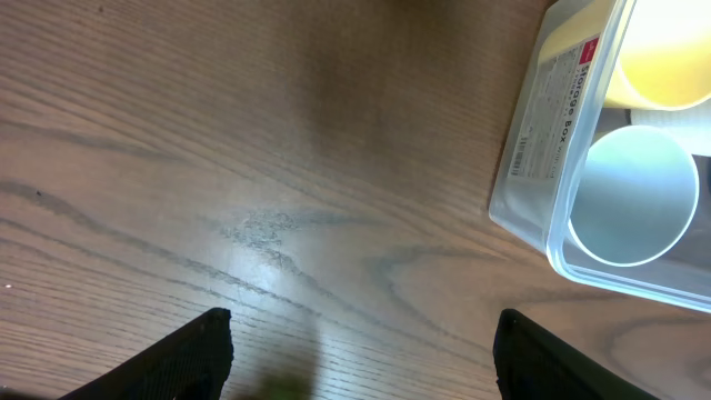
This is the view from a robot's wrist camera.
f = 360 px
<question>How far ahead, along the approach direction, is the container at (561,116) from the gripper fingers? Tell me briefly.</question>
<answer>The approach depth from the fingertips to the container at (561,116) is about 121 mm.</answer>
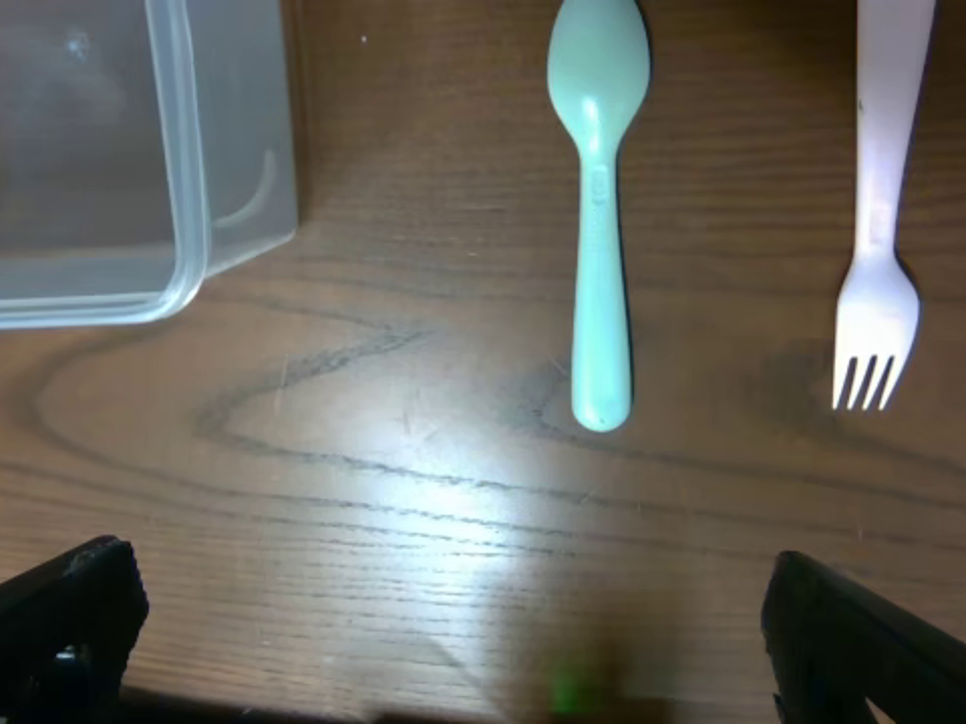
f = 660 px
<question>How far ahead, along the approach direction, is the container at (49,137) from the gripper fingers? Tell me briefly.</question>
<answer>The approach depth from the fingertips to the container at (49,137) is about 205 mm.</answer>
